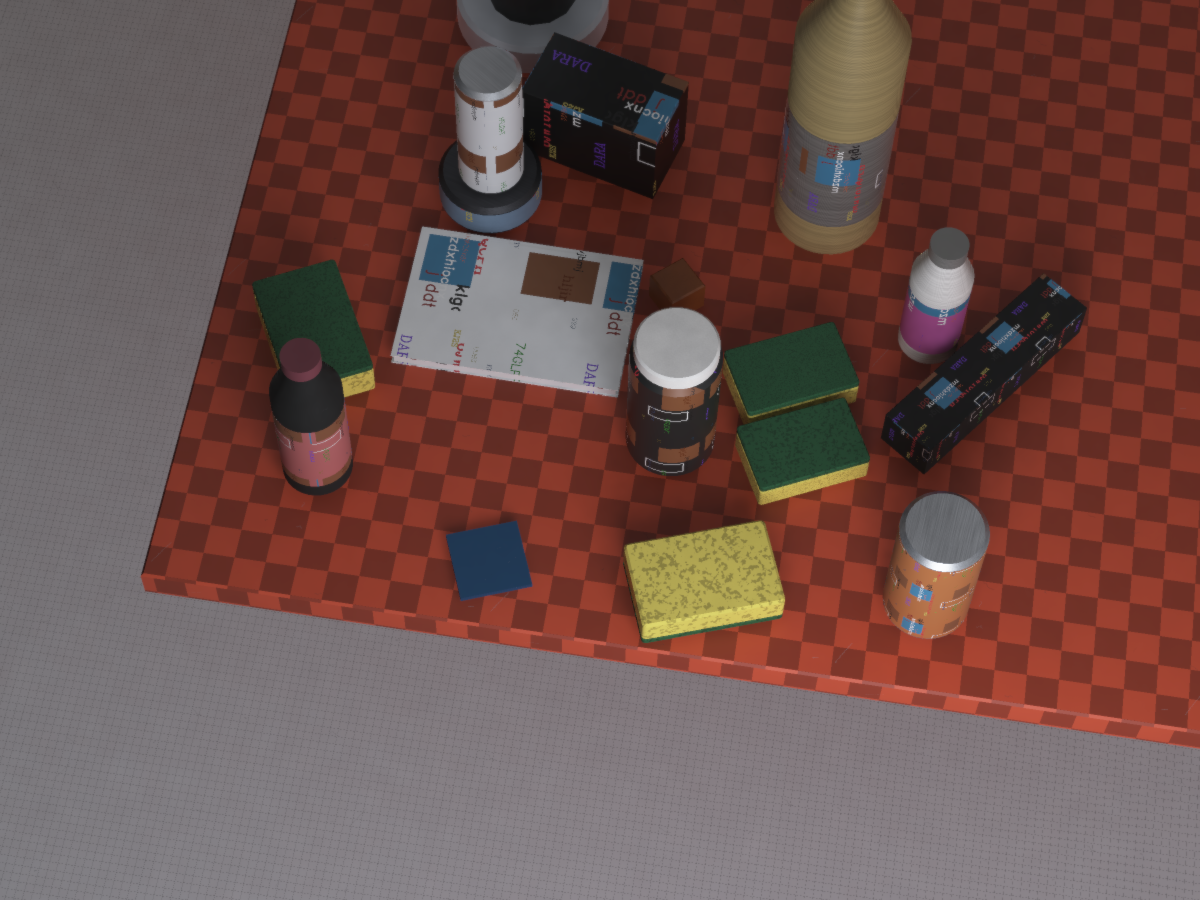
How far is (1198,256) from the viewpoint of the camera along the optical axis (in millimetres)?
2216

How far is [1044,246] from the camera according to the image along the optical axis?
2.22 metres

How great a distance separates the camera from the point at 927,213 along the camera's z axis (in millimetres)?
2233

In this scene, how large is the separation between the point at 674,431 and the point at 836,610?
185mm

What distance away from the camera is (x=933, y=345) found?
2.14m

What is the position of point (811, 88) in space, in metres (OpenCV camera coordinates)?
(0.160, -0.273, 2.036)

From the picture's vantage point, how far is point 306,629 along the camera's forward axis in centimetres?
292.1

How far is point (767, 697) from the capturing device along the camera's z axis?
2890mm

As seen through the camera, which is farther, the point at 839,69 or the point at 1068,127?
the point at 1068,127

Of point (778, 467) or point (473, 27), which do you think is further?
point (473, 27)

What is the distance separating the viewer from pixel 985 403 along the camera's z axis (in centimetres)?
210.8

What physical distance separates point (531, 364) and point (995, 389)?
367 mm

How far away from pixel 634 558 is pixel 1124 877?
986mm

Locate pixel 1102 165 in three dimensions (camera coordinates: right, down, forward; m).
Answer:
(0.422, -0.239, 2.260)

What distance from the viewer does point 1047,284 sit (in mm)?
2154

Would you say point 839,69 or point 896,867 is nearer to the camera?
point 839,69

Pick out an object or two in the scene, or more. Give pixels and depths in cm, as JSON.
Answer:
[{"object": "book", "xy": [518, 311], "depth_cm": 216.8}, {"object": "can", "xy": [935, 564], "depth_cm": 193.9}]

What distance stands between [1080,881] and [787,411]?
89.8 cm
